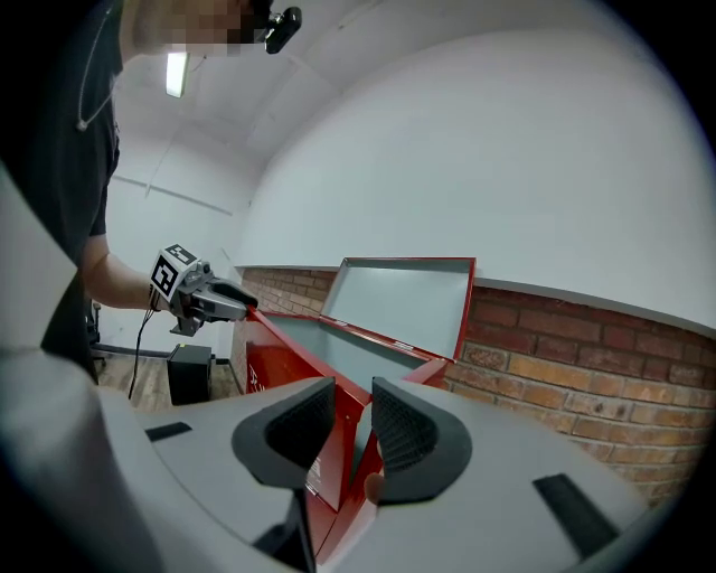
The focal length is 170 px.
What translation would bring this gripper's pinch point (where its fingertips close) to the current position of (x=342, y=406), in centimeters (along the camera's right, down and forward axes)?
(-0.2, 3.0, 0.3)

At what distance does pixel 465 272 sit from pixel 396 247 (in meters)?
0.191

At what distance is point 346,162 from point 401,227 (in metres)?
0.529

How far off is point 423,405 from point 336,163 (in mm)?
991

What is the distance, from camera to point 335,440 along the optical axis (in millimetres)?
117

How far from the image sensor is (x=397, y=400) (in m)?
0.076

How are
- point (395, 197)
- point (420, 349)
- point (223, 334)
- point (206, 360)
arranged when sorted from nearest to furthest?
point (420, 349)
point (395, 197)
point (206, 360)
point (223, 334)

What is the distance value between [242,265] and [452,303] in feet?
6.405

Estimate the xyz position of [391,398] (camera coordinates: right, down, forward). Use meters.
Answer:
(0.019, 0.058, 0.082)

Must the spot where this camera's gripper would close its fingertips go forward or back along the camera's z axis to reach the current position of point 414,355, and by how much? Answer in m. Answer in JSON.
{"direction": "forward", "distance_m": 0.173}

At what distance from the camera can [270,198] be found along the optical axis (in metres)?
1.396

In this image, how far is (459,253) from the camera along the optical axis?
0.332 meters

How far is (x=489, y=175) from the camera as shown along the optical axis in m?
0.299

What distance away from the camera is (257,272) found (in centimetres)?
159.0

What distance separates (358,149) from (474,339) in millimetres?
885

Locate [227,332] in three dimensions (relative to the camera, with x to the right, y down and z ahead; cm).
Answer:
(-185.0, 59.2, 208.4)

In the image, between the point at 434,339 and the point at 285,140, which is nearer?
the point at 434,339

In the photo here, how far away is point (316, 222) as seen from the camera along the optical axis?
743mm

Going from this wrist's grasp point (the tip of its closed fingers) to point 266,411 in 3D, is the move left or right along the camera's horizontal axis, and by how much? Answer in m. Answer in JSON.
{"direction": "left", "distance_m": 0.030}

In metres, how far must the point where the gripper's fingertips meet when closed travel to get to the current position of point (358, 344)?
0.279

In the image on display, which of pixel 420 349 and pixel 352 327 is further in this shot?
pixel 352 327

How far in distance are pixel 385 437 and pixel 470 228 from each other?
0.405 meters

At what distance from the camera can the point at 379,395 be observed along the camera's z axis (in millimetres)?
94

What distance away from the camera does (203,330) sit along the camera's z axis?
1.867 metres

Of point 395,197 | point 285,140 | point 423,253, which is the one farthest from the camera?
point 285,140

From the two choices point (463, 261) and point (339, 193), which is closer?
point (463, 261)

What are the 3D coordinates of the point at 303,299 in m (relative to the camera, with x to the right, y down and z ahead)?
(-0.297, 0.043, 0.946)
